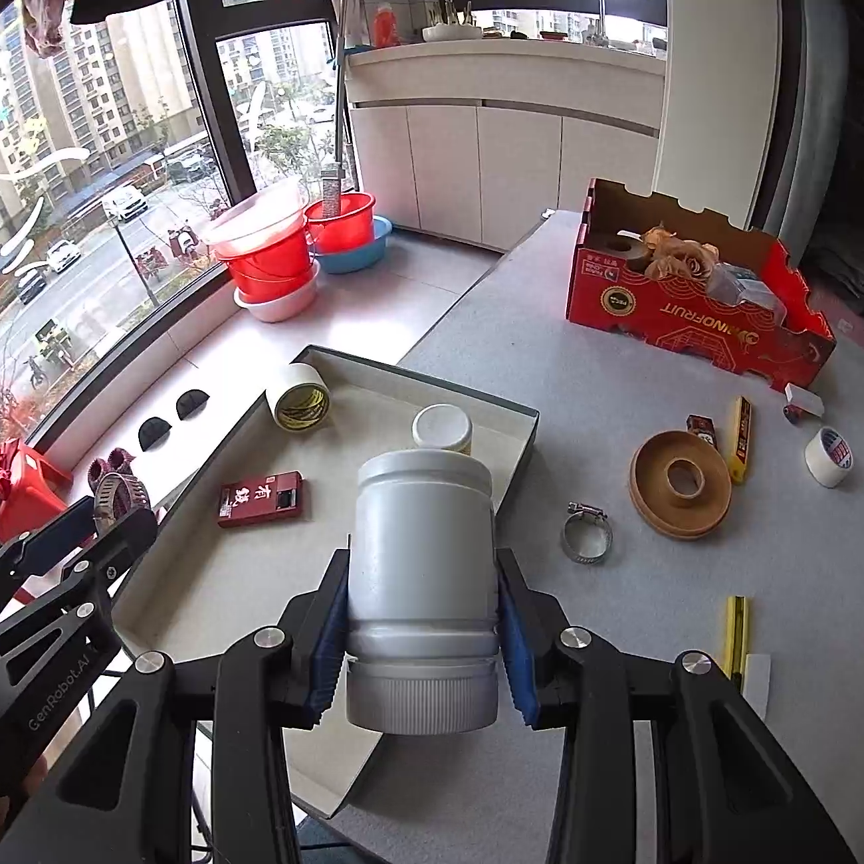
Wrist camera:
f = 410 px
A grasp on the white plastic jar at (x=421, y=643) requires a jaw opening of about 3.6 centimetres.
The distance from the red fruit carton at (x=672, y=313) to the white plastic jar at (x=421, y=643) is 37.4 centimetres.
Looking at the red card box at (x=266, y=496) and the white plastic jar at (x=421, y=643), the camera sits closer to the white plastic jar.
